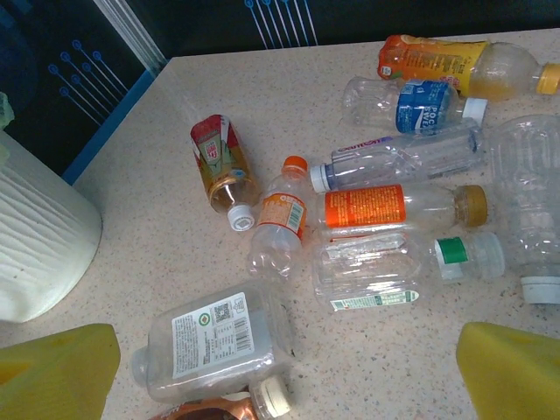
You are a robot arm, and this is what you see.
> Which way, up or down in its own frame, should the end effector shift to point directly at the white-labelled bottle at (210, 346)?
Down
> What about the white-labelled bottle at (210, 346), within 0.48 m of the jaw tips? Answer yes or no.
Yes
